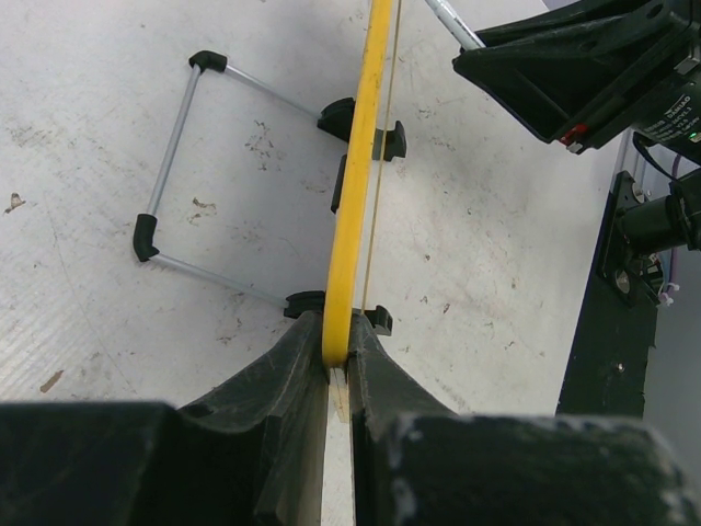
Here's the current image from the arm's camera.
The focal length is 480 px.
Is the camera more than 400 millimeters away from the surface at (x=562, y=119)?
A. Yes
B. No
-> B
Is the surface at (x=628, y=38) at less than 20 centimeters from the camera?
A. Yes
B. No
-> B
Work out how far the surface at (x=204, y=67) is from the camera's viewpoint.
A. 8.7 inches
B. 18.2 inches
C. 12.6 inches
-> C
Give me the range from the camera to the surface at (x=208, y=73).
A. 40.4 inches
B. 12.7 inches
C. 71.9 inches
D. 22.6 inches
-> B
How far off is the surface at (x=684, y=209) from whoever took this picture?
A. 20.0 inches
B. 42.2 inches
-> A
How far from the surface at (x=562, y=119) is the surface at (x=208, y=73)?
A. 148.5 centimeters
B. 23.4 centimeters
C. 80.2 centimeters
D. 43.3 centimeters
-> B
